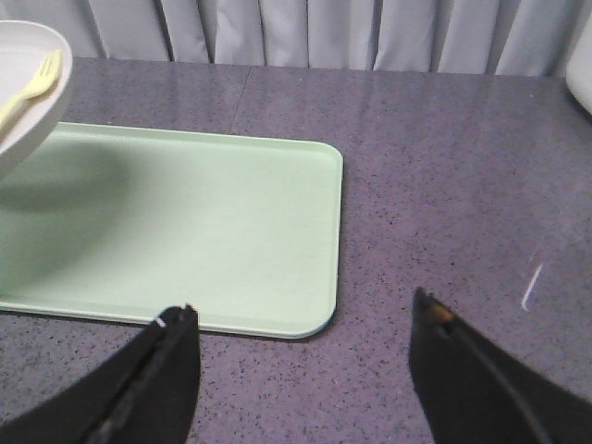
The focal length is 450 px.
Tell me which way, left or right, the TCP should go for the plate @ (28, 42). left
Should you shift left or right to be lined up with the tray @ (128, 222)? left
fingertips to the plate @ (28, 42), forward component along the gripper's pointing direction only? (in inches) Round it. 13
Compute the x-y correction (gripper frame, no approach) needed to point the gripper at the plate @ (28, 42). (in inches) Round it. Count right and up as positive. -10, 3
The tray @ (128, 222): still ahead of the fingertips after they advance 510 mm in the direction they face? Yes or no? no
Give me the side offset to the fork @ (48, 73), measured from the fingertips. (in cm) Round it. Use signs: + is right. -21
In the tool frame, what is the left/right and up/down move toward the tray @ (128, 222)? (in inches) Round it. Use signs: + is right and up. -6, -4
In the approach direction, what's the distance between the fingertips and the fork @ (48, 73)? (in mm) 295
